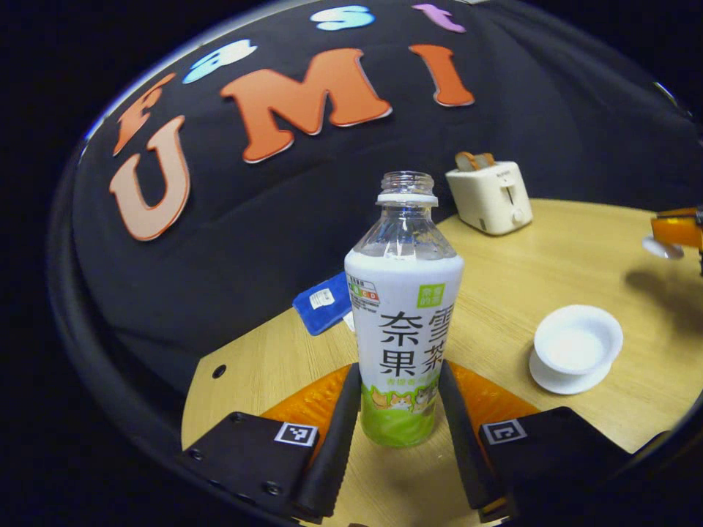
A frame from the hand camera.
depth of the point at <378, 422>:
12.4 centimetres
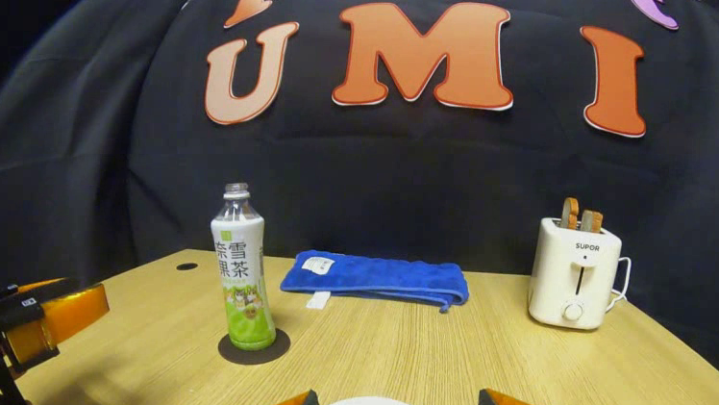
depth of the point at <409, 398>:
22.8 centimetres
